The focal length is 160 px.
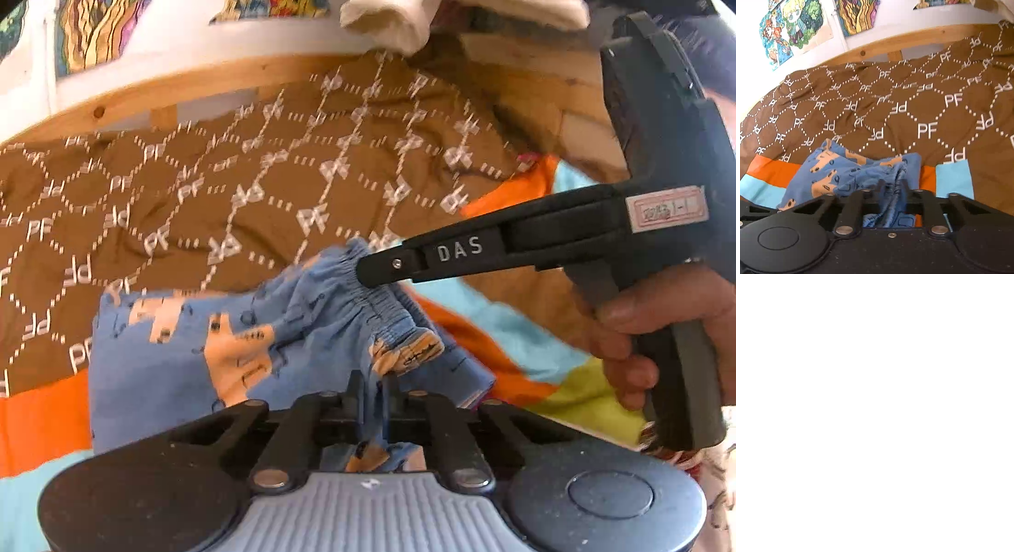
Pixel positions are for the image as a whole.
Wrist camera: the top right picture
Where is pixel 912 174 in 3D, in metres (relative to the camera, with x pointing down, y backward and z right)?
(0.047, -0.195, 0.044)

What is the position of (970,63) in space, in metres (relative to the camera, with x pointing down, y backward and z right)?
(-0.183, -0.314, 0.221)

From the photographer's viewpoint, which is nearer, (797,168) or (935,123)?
(935,123)

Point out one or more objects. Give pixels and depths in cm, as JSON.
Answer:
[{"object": "postered wall", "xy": [792, 27], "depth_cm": 59.3}, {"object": "pants", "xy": [838, 172], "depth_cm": 22.2}, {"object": "wooden bed rail", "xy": [912, 40], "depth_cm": 45.2}]

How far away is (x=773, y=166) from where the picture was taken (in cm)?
34.9

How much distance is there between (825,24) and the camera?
553mm

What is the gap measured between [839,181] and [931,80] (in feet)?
0.980

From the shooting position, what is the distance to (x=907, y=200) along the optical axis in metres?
0.089

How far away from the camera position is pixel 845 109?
401 millimetres

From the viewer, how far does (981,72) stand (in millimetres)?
264

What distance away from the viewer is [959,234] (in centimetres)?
4.6

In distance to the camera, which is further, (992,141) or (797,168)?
(797,168)

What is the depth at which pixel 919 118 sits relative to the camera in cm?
27.1

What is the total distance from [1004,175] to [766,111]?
1.955 feet

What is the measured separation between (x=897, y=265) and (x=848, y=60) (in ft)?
2.050

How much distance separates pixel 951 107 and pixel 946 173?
0.119m

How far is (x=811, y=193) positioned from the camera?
209mm

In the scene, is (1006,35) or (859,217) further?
(1006,35)
